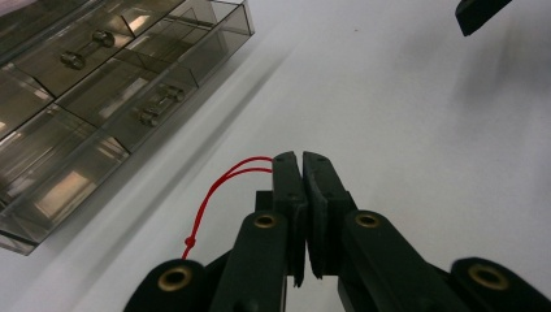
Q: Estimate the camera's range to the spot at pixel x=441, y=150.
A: About 20.2cm.
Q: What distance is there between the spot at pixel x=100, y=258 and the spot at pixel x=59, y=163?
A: About 7.9cm, straight-line.
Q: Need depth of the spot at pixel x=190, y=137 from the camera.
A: 24.8cm or so.
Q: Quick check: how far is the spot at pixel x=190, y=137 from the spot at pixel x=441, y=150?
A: It's about 20.0cm.
